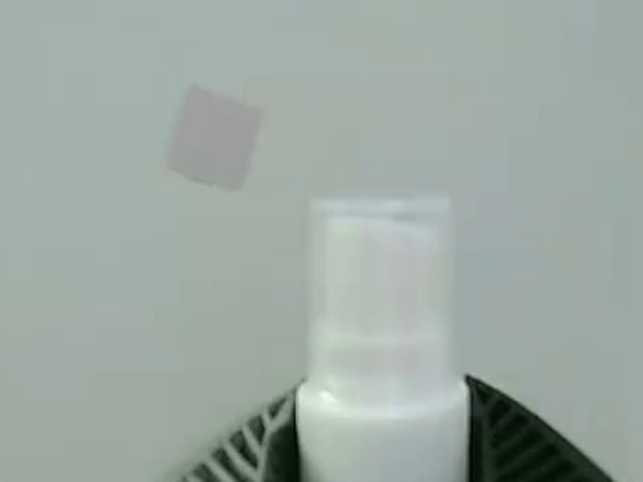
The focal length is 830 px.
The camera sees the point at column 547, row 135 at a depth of 73.9 cm.
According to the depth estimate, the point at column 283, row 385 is 63.6 cm from the camera.
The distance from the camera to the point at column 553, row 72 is 73.1 cm.
